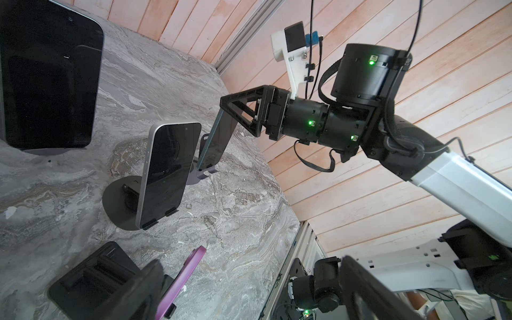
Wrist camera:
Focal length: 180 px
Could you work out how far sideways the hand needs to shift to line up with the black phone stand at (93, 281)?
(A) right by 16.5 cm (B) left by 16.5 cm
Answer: B
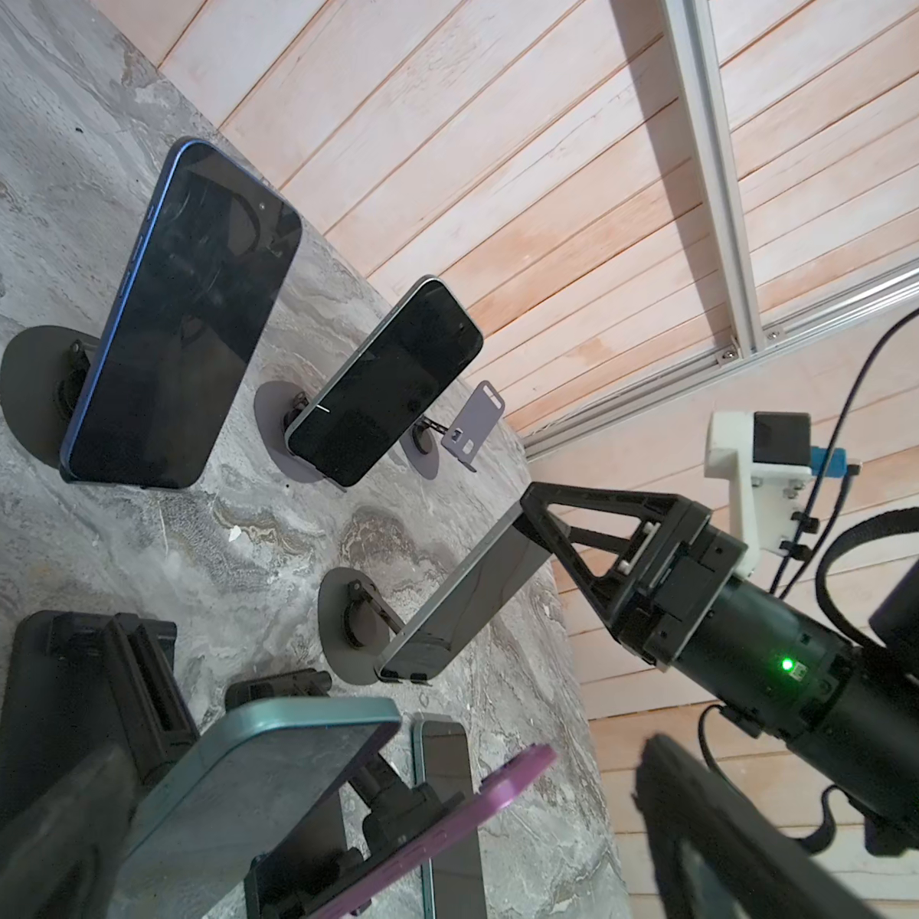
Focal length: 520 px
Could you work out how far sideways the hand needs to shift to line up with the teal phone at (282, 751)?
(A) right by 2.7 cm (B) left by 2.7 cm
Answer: B
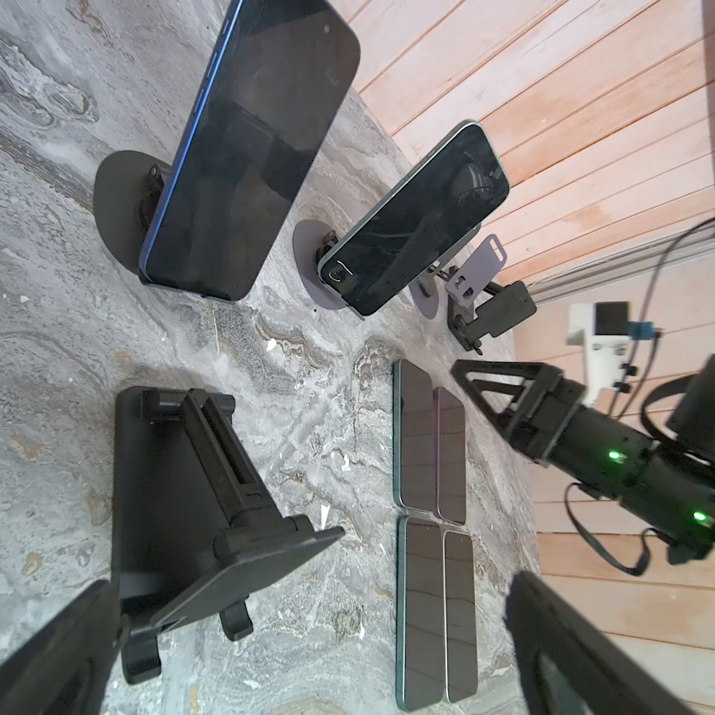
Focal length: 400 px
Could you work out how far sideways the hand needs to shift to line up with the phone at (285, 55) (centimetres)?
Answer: Left by 1.2 cm.
